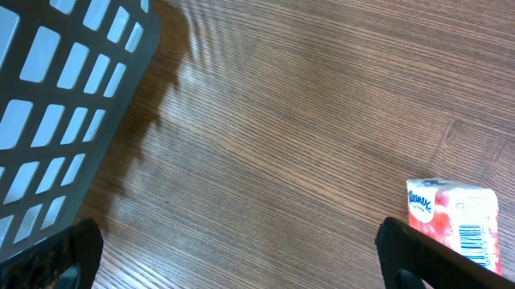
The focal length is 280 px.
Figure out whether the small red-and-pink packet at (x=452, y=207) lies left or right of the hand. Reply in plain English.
Right for the small red-and-pink packet at (x=452, y=207).
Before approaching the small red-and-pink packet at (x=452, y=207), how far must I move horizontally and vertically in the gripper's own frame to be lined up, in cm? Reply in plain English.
It's 12.6 cm right and 3.7 cm down.
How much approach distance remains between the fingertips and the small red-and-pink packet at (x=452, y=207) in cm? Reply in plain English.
Around 5.7 cm to go.
